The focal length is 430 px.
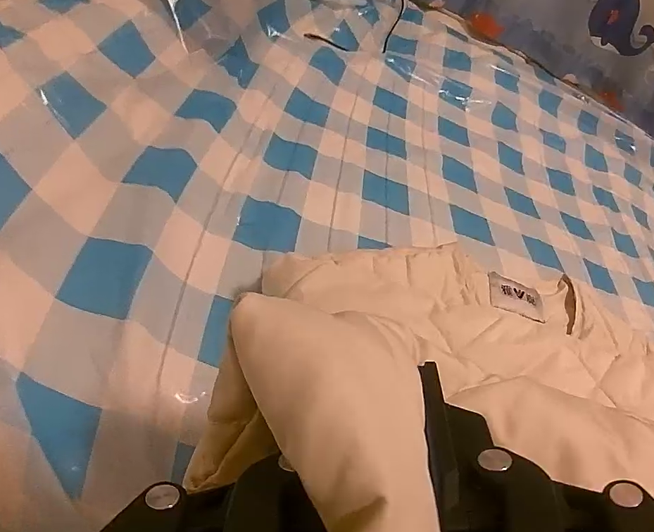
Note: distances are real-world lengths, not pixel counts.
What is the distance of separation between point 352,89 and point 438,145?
0.152 metres

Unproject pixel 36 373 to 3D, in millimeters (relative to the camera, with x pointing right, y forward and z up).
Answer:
(-172, 206, -61)

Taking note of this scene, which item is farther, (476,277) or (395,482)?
(476,277)

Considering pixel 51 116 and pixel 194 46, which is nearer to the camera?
pixel 51 116

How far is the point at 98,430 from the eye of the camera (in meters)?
0.207

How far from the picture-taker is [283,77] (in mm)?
529

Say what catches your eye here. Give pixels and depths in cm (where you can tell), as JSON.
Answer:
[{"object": "black cable", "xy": [402, 2]}, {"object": "checked bed cover", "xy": [165, 174], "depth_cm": 34.0}]

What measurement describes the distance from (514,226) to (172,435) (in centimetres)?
47.8

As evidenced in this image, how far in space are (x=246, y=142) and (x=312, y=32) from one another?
29.1 cm

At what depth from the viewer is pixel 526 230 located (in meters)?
0.536

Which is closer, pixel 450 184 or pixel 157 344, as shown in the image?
pixel 157 344

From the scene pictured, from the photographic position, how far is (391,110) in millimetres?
612

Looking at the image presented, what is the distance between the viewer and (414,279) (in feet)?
1.136

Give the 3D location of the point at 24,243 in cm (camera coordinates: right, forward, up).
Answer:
(-20.1, 23.4, 1.4)

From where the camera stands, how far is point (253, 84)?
0.490 metres

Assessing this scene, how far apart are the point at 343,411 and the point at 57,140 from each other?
31.4 centimetres

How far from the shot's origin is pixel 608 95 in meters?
1.016

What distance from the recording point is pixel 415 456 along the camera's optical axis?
0.250ft
